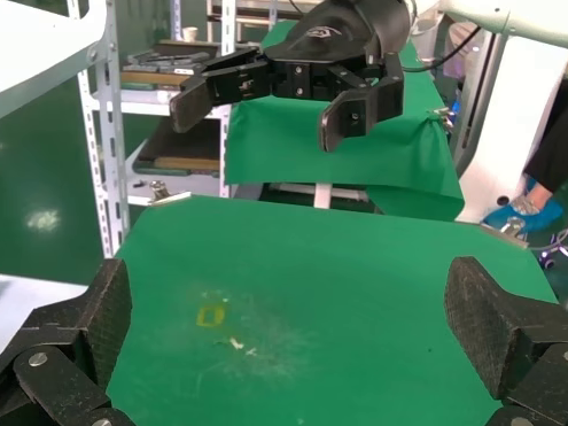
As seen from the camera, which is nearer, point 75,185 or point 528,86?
point 528,86

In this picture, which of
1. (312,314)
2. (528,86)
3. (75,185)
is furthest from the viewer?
(75,185)

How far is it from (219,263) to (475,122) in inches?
66.95

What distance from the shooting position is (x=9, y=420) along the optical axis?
92 mm

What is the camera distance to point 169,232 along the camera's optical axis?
0.715 metres

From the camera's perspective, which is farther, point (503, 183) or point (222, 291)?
point (503, 183)

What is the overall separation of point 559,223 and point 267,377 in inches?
98.74

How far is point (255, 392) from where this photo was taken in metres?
0.498

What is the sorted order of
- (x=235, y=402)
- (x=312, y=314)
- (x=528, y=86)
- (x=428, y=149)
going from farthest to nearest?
(x=528, y=86) > (x=428, y=149) > (x=312, y=314) > (x=235, y=402)

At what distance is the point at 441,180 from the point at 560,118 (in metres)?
0.837

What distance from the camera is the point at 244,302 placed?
1.999ft

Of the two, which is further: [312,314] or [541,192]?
[541,192]

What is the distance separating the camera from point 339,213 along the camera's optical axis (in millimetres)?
811

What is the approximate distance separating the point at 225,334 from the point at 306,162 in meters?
0.753

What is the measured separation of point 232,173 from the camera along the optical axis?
50.14 inches

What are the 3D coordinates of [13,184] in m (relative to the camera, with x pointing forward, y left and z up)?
(2.387, 1.338, 0.142)

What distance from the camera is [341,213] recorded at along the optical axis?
2.663ft

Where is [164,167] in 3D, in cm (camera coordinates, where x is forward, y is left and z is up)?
(190.5, 46.0, 17.5)

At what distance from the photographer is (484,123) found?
2.029m

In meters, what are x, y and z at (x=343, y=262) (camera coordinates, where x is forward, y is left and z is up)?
(0.705, -0.083, -0.070)

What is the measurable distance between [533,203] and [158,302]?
1.820 metres

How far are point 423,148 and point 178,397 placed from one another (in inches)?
43.81

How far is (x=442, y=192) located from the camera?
1.427m
